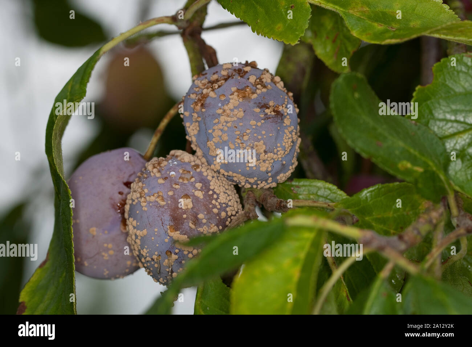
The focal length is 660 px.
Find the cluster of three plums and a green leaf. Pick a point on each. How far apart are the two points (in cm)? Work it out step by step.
Cluster of three plums: pixel (185, 180), depth ≈ 19.4 cm
Green leaf: pixel (61, 246), depth ≈ 19.6 cm
Gap across the image ≈ 4.2 cm
Depth gap = 19.6 - 19.4 = 0.2 cm
Distance = √(gap across the image² + depth gap²) = √(4.2² + 0.2²) = 4.2 cm
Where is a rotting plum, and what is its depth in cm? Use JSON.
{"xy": [175, 211], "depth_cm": 19.1}
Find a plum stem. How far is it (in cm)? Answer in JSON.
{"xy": [160, 130], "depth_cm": 22.0}
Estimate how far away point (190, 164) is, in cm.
20.0
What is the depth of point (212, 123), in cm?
19.0
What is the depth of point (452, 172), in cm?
17.6
